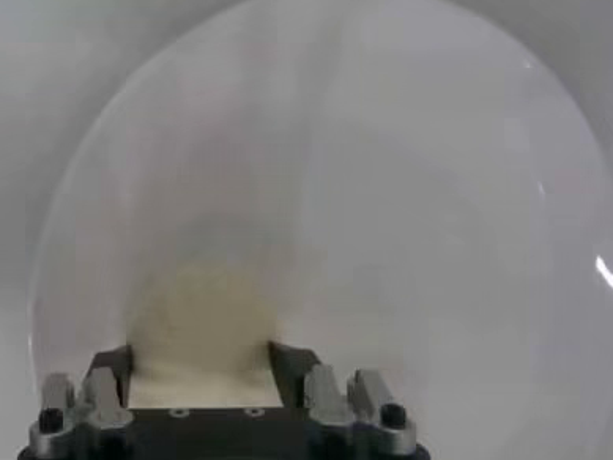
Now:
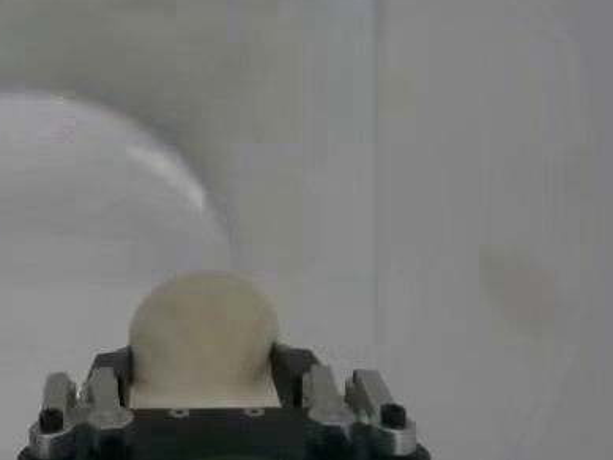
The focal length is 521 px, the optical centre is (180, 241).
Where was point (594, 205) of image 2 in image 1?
out of view
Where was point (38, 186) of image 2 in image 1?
[364, 133]
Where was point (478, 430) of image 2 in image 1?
out of view
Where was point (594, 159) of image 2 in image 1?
out of view
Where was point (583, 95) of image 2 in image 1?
out of view
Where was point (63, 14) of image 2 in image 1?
out of view
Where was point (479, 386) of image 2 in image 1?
out of view
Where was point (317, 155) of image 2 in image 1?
out of view
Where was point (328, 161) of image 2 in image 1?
out of view
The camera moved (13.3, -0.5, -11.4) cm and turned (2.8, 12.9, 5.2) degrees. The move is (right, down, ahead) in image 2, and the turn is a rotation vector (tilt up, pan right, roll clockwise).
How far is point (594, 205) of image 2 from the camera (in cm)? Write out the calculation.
In image 1: out of view, so can't triangulate
Depth ≈ 36.9 cm
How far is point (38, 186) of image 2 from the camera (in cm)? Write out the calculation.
In image 1: (364, 133)
Lens distortion: small
With the camera's turn undone = (364, 133) rotated by (-2.8, -12.9, -5.2) degrees = (230, 154)
Disparity in x = 230 − 38 = 192 px
Pixels from centre = 230 − 180 = 50 px
Depth = (focal length × move right − pixels from centre × move ahead) / disparity = (521 × 13.3 − 50 × (-11.4)) / 192 = (6929.3 − (-570)) / 192 = 7499.3 / 192 = 39.1 cm
